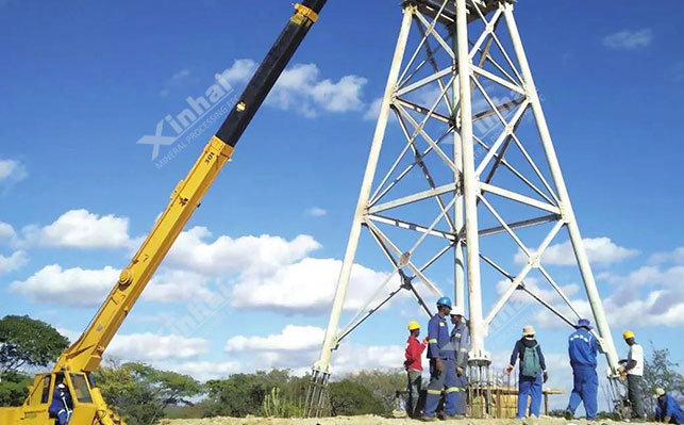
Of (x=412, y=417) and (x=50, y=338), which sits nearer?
(x=412, y=417)

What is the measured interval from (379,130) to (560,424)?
7.90 metres

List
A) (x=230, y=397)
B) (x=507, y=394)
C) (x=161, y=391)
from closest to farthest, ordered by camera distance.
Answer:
(x=507, y=394) < (x=230, y=397) < (x=161, y=391)

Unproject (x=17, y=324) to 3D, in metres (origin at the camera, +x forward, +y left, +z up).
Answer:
(42.38, 19.52, -6.72)

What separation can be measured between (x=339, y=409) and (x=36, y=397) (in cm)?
2143

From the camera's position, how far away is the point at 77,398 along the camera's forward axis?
11523 mm

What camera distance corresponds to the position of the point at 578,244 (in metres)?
14.3

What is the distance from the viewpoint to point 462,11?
47.9 feet

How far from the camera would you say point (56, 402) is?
11.5 metres

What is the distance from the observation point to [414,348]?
1176 cm

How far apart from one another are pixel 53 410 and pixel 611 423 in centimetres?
856

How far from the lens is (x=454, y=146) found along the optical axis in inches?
624

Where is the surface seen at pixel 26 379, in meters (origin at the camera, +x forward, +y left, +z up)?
(38.19, 17.13, -9.06)

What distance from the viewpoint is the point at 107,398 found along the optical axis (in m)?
40.8

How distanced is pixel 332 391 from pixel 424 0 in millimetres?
20899

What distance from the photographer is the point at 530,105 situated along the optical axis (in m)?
15.4

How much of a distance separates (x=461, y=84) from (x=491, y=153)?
61.0 inches

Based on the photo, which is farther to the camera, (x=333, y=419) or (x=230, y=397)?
(x=230, y=397)

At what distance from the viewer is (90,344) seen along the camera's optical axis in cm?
1241

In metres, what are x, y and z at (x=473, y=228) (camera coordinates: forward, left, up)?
(12.50, -2.34, -0.28)

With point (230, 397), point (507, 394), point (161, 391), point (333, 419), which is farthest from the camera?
point (161, 391)

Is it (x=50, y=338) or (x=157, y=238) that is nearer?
(x=157, y=238)

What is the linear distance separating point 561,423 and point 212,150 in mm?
7594
